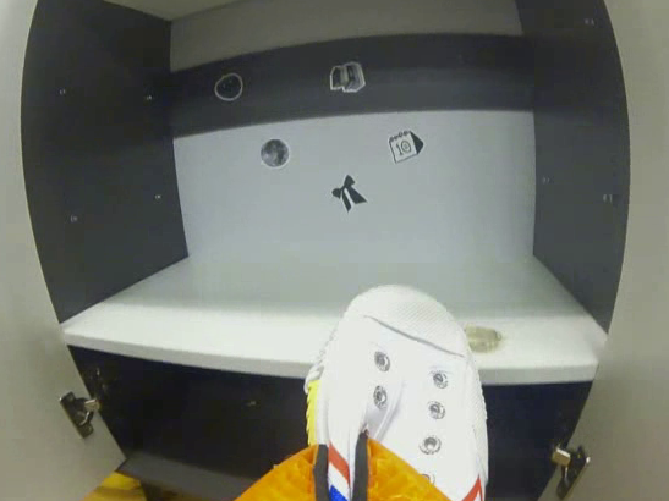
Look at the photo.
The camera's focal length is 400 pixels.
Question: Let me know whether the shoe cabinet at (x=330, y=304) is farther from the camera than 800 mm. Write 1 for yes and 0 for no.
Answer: 0

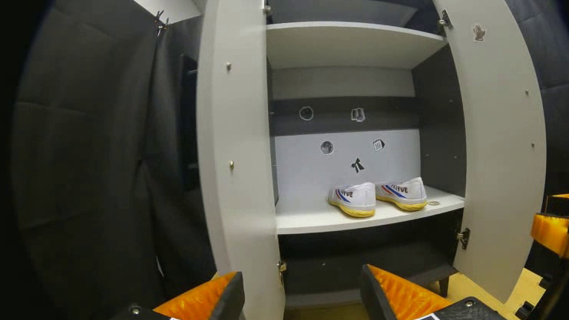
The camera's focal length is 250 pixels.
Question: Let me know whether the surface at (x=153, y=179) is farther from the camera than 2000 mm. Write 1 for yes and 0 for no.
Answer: 0

